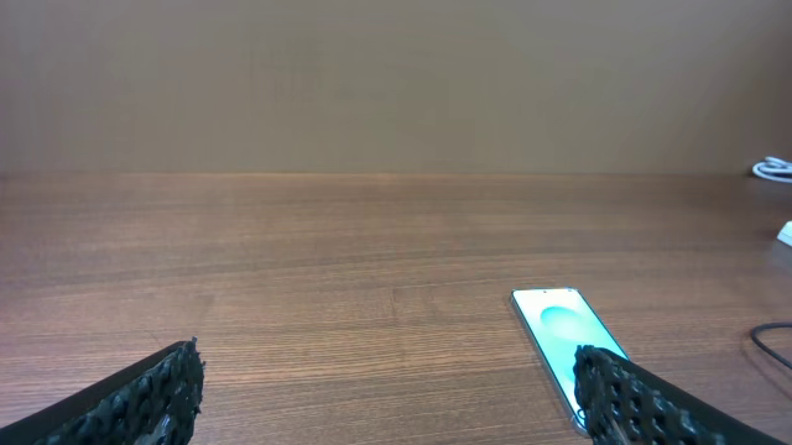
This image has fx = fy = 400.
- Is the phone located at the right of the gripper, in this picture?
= Yes
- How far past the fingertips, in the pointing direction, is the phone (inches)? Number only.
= 8.1
